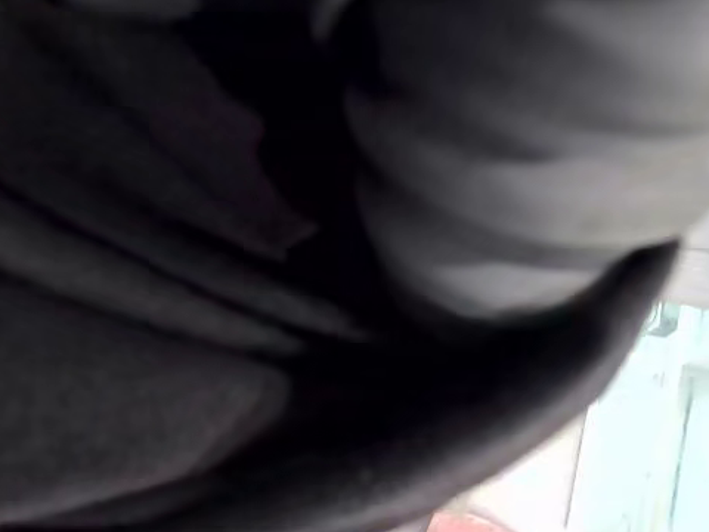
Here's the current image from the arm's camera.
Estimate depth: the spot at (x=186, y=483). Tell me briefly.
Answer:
The spot at (x=186, y=483) is at a depth of 77 millimetres.
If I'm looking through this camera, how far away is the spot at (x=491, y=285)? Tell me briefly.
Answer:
The spot at (x=491, y=285) lies at roughly 70 millimetres from the camera.
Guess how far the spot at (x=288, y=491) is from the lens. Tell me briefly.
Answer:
The spot at (x=288, y=491) sits 74 millimetres from the camera.
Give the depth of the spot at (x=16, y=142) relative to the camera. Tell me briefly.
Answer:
The range from the camera to the spot at (x=16, y=142) is 76 millimetres.
